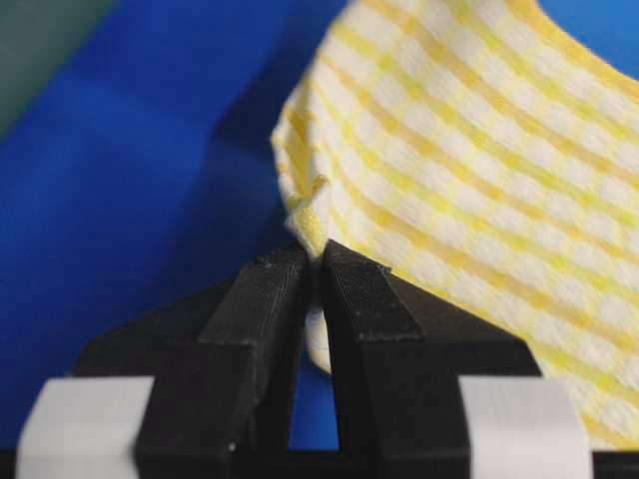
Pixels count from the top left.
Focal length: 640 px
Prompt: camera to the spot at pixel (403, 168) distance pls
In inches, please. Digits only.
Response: 7.8

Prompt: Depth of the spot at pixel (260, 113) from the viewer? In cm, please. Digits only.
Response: 21.4

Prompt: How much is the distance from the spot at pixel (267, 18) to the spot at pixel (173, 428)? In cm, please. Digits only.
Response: 18.6

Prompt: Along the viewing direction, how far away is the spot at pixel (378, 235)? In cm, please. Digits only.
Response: 19.0

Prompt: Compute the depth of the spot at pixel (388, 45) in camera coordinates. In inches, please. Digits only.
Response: 8.0

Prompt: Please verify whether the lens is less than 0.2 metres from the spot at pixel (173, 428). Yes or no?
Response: Yes

